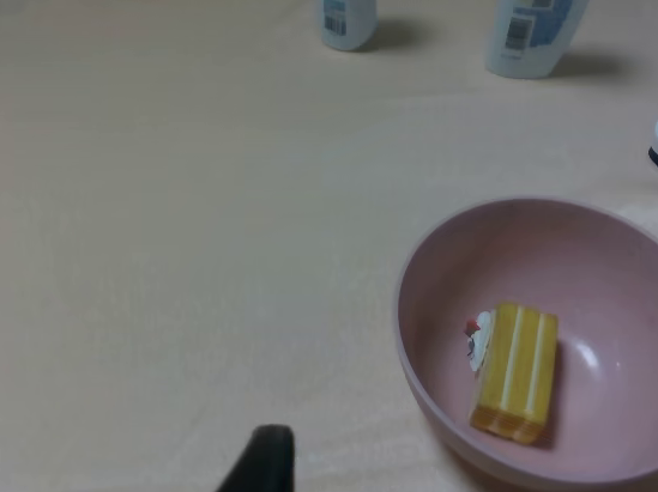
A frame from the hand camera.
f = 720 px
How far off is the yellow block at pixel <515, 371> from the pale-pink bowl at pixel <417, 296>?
Approximately 0.063 meters.
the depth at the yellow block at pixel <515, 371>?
Approximately 0.374 meters.
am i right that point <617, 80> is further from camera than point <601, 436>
Yes.
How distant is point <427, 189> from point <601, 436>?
Approximately 0.196 meters.
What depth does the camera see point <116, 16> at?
Approximately 0.619 meters.
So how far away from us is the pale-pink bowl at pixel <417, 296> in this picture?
Approximately 0.387 meters.
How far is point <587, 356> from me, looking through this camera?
Approximately 0.404 meters.
